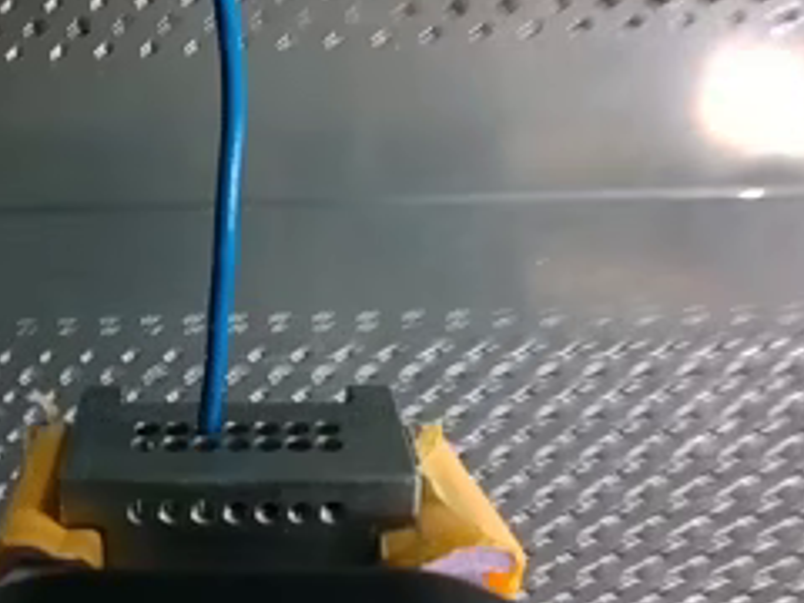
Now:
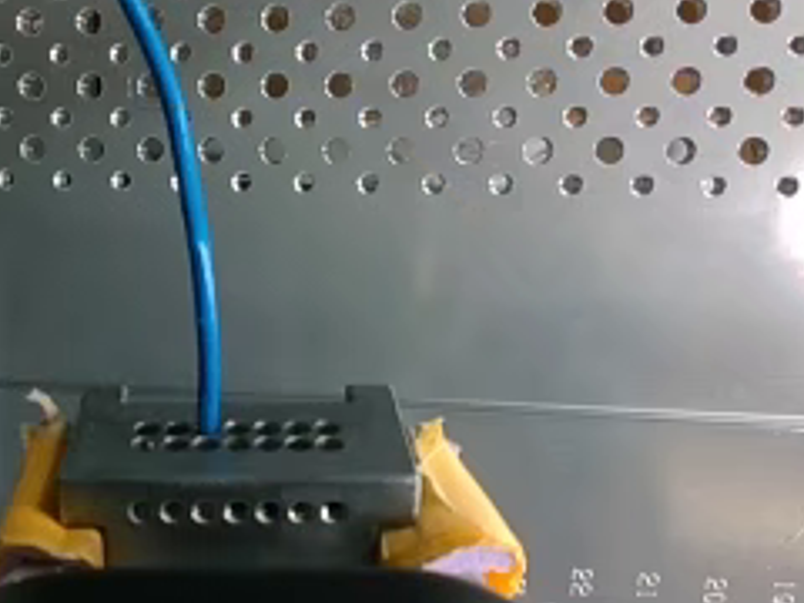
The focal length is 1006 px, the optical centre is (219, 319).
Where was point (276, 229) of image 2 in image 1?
[131, 83]
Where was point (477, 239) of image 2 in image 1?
[273, 81]
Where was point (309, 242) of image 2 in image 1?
[156, 91]
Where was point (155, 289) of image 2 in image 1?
[48, 133]
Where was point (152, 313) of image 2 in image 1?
[47, 151]
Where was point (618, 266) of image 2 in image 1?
[369, 94]
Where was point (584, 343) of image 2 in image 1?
[351, 151]
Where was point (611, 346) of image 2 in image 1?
[369, 152]
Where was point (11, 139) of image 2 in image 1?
out of view
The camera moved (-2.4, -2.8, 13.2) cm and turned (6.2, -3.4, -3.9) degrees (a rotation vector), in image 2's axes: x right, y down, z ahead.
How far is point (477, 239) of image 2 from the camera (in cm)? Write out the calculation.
In image 1: (273, 81)
Lens distortion: small
Without the rotation = (273, 81) rotated by (-6.2, 3.4, 3.9) degrees = (344, 199)
Shift in x = 344 - 477 = -133 px
Pixels from centre = 344 - 219 = 125 px
Depth = (focal length × move right - pixels from centre × move ahead) / shift = (1006 × (-2.4) - 125 × 13.2) / (-133) = (-2414.4 - 1650) / (-133) = -4064.4 / (-133) = 30.6 cm
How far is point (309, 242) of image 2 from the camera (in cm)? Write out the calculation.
In image 1: (156, 91)
Lens distortion: small
Without the rotation = (156, 91) rotated by (-6.2, 3.4, 3.9) degrees = (228, 202)
Shift in x = 228 - 309 = -81 px
Pixels from centre = 228 - 219 = 9 px
Depth = (focal length × move right - pixels from centre × move ahead) / shift = (1006 × (-2.4) - 9 × 13.2) / (-81) = (-2414.4 - 118.8) / (-81) = -2533.2 / (-81) = 31.3 cm
